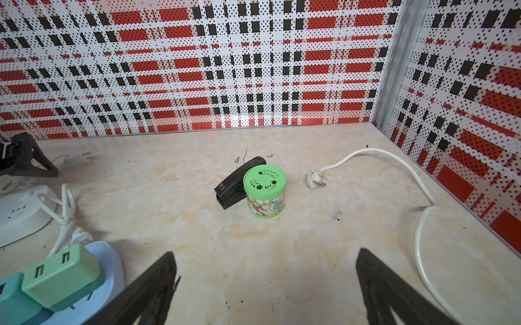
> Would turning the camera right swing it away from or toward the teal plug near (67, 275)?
away from
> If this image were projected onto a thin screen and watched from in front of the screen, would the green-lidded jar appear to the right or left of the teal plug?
right
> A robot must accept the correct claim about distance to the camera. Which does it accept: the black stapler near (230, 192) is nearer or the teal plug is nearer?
the teal plug is nearer
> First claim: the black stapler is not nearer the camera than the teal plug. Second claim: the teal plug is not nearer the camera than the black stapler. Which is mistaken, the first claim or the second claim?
the second claim
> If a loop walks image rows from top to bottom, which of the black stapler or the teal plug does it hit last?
the teal plug
